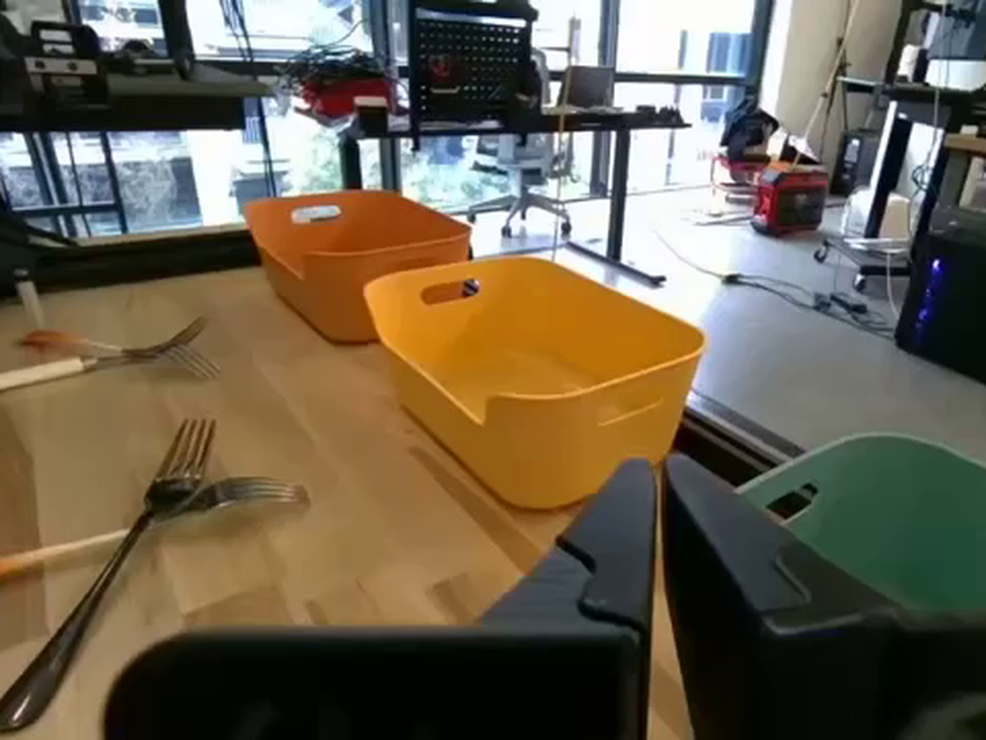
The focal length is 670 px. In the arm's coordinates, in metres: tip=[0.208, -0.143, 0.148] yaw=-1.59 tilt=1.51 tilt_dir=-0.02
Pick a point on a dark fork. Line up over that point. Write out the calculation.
Dark fork: pixel (21, 708)
Where the gripper would land: below the image
Error right in the image ≈ -0.206 m
Error up in the image ≈ 0.072 m
Image right, in the arm's axes = (cos(yaw), sin(yaw)) = (cos(-1.59), sin(-1.59)) = (-0.019, -1.000)
Image up, in the arm's axes = (-sin(yaw), cos(yaw)) = (1.000, -0.019)
Move = error right × image right + error up × image up = -0.206 × (-0.019, -1.000) + 0.072 × (1.000, -0.019) = (0.076, 0.205) m
New position = tip + move = (0.208, -0.143) + (0.076, 0.205) = (0.284, 0.062) m
Length of the move = √(0.076² + 0.205²) = 0.219 m
Lined up before moving (within 0.02 m)? 0.219 ≥ 0.02, so no
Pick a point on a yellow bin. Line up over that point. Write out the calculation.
Yellow bin: pixel (543, 366)
Where the gripper would land: below the image
Error right in the image ≈ -0.041 m
Error up in the image ≈ 0.365 m
Image right, in the arm's axes = (cos(yaw), sin(yaw)) = (cos(-1.59), sin(-1.59)) = (-0.019, -1.000)
Image up, in the arm's axes = (-sin(yaw), cos(yaw)) = (1.000, -0.019)
Move = error right × image right + error up × image up = -0.041 × (-0.019, -1.000) + 0.365 × (1.000, -0.019) = (0.366, 0.034) m
New position = tip + move = (0.208, -0.143) + (0.366, 0.034) = (0.574, -0.109) m
Length of the move = √(0.366² + 0.034²) = 0.368 m
Lined up before moving (within 0.02 m)? 0.368 ≥ 0.02, so no
